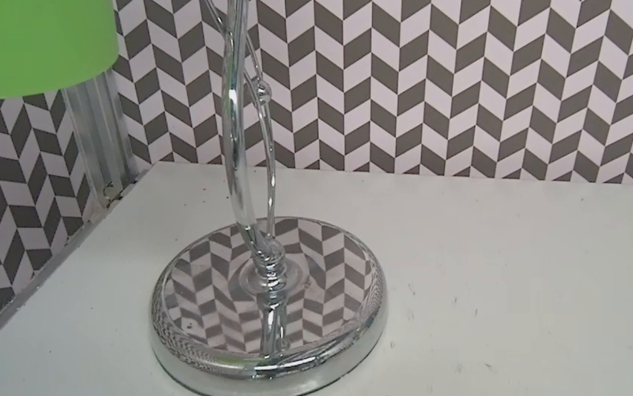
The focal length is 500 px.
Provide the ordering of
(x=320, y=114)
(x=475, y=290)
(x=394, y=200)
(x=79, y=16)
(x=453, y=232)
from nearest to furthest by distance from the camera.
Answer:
(x=79, y=16), (x=475, y=290), (x=453, y=232), (x=394, y=200), (x=320, y=114)

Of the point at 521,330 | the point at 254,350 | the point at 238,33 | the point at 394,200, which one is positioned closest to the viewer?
the point at 238,33

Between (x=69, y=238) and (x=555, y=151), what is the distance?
444 mm

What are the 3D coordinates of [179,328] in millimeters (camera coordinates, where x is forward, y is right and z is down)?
(296, -77, 71)

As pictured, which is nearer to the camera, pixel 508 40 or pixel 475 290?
pixel 475 290

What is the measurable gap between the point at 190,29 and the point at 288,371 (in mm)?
313

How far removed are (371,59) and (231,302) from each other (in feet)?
0.795

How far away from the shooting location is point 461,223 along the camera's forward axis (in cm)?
41.0

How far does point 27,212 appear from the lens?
0.416 m

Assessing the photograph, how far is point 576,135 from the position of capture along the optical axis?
44.3cm

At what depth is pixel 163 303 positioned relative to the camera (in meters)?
0.312

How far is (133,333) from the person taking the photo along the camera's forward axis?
327mm

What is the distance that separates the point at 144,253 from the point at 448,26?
30.5cm

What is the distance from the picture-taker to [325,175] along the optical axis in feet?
1.590

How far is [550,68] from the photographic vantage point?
16.55 inches

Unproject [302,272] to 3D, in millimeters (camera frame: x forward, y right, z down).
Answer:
(332, -6, 47)

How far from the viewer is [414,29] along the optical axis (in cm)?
42.5

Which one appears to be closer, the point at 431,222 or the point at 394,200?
the point at 431,222

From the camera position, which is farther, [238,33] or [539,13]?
[539,13]

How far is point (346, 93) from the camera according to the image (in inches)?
18.11

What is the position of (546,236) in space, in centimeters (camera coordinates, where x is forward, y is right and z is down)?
(39.3, 19.0, 3.0)

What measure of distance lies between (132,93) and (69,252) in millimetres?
154

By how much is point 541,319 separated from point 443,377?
0.084 meters
